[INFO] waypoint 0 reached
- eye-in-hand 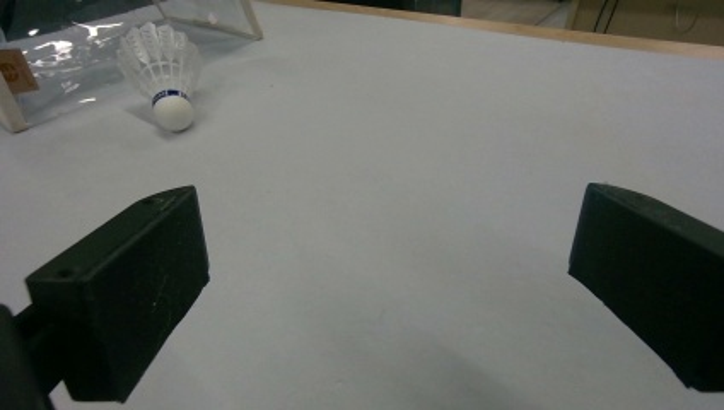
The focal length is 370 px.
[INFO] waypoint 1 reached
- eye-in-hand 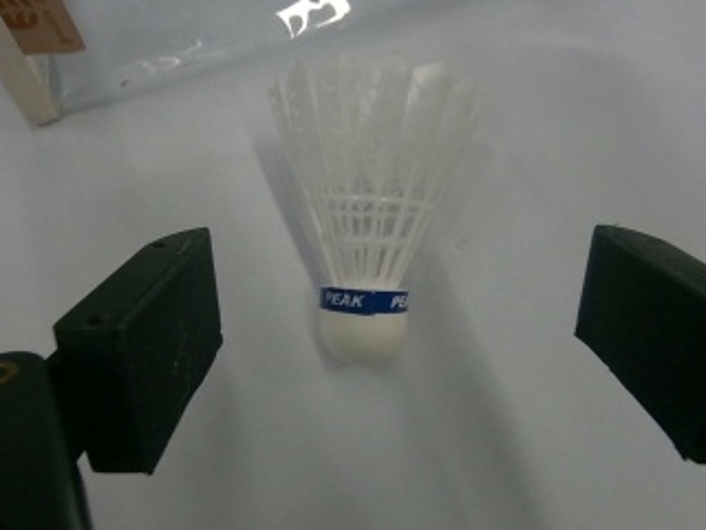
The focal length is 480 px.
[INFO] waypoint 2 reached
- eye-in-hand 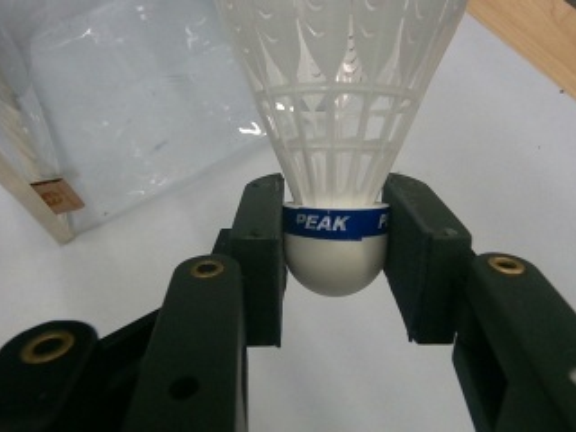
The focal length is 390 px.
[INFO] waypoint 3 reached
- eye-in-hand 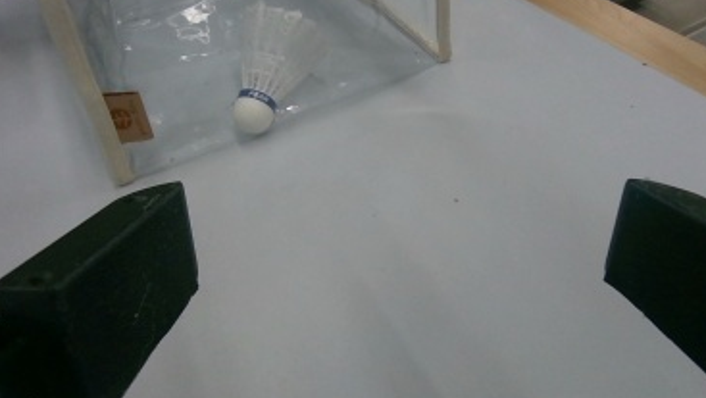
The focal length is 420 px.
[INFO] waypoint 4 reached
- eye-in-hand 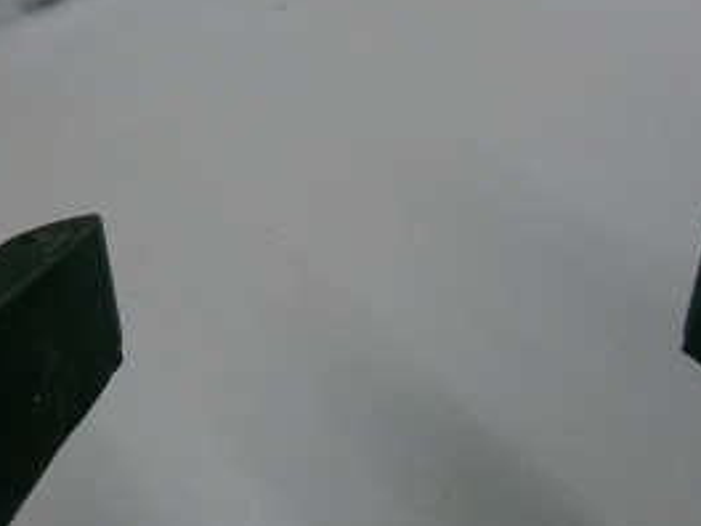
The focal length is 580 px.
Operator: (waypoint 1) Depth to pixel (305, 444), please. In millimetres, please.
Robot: Estimated at 146 mm.
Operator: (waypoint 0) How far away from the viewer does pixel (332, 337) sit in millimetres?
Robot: That's 142 mm.
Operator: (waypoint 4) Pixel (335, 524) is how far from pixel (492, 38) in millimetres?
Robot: Approximately 211 mm.
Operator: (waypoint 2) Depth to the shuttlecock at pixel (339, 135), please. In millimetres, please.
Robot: About 87 mm.
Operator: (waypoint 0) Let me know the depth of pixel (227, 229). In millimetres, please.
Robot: Maybe 192 mm.
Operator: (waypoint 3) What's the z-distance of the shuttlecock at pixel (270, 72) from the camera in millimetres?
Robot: Roughly 273 mm.
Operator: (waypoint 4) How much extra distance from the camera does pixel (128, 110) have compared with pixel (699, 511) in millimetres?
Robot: Close to 117 mm.
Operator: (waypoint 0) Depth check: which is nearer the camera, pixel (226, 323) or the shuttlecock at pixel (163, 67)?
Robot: Pixel (226, 323) is the nearer one.
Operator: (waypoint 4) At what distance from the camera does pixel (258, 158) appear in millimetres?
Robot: Around 221 mm.
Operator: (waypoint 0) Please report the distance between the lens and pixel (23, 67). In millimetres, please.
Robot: That's 283 mm.
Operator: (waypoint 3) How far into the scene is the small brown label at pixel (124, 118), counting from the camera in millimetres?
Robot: I'd estimate 236 mm.
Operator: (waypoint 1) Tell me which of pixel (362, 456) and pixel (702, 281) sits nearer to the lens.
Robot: Pixel (702, 281) is the nearer one.
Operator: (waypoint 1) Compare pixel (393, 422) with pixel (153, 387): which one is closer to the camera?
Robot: Pixel (153, 387) is closer to the camera.
